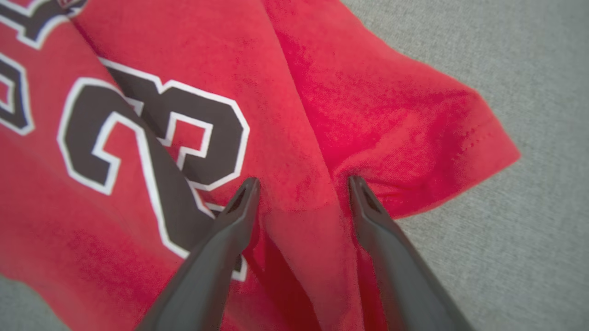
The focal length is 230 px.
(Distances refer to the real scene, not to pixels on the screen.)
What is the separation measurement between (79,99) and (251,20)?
0.070 m

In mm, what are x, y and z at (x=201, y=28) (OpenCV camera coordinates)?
(-40, -59, 97)

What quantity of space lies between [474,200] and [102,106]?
163mm

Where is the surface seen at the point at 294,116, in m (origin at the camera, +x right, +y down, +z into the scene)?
(0.000, -0.020, 0.094)

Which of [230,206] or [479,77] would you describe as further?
[479,77]

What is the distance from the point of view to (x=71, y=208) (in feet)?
0.345

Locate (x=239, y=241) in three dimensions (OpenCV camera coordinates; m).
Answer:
(-0.019, 0.027, 0.080)

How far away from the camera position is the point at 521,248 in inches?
4.28

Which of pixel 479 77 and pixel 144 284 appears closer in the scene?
pixel 144 284

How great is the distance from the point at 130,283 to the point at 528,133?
216 mm

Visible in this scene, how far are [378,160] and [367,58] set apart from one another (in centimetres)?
4.6

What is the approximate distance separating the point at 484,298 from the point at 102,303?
0.572 feet

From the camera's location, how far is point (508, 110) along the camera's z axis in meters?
0.122

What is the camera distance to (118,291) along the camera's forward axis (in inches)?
3.80

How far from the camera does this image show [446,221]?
0.360 feet

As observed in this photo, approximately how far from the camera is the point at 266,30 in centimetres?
9.6

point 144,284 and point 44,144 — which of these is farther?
point 144,284

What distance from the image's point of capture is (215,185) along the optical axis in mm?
104

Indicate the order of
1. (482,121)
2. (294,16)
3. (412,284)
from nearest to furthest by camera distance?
(412,284), (482,121), (294,16)

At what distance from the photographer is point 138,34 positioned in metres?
0.096

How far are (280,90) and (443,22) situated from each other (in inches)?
4.61

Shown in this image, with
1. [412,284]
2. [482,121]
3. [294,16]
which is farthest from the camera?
[294,16]

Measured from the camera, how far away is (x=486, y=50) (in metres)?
0.130
